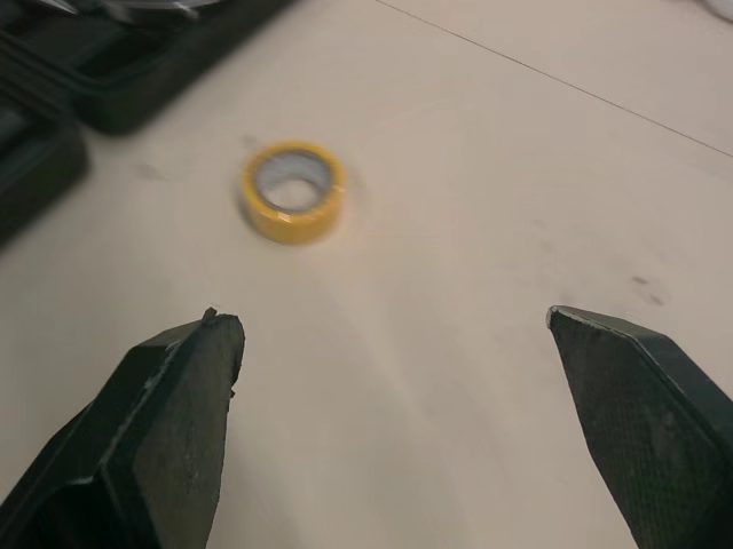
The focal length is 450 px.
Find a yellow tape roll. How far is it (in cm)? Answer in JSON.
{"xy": [281, 162], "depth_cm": 20.7}
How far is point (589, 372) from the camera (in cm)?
8.4
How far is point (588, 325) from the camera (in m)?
0.09
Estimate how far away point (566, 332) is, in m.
0.09
